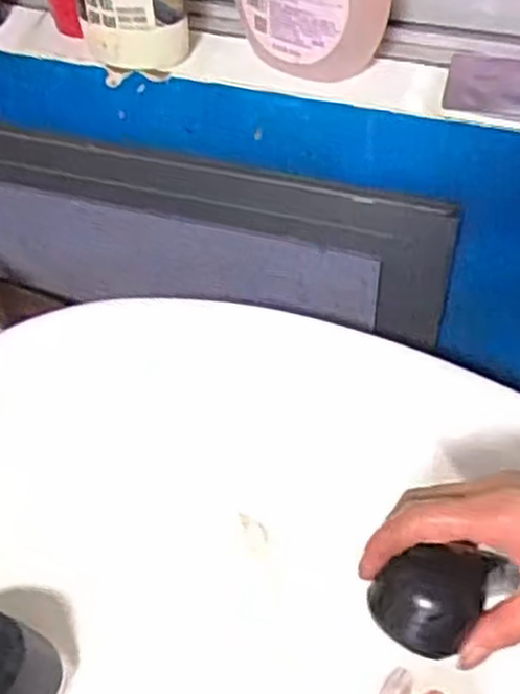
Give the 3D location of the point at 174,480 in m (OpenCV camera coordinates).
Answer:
(-0.069, 0.107, 0.658)

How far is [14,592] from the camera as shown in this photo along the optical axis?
0.623 metres

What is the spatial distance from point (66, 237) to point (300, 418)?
0.266 meters

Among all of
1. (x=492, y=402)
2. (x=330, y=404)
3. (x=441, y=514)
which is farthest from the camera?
(x=330, y=404)

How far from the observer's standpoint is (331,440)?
24.72 inches

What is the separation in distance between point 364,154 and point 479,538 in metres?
0.290

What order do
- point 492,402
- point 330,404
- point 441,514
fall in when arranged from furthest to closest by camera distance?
1. point 330,404
2. point 492,402
3. point 441,514

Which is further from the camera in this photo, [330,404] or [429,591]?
[330,404]

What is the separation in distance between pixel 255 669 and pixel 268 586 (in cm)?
6.2

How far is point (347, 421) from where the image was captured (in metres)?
0.618

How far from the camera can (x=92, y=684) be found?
2.055 feet

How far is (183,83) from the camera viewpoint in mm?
567

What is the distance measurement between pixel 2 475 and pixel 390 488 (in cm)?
28.7

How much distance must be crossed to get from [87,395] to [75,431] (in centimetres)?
3.1

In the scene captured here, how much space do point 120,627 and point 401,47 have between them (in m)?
0.477

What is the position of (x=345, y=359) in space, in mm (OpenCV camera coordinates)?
(62, 9, 602)

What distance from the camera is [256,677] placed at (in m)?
0.633

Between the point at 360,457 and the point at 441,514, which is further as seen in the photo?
the point at 360,457

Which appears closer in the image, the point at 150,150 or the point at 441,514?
the point at 441,514

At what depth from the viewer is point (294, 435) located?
638 millimetres

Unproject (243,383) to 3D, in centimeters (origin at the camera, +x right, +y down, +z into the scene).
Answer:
(-1.3, 2.8, 62.9)

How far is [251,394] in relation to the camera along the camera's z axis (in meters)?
0.631

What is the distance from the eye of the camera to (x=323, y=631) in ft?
2.068
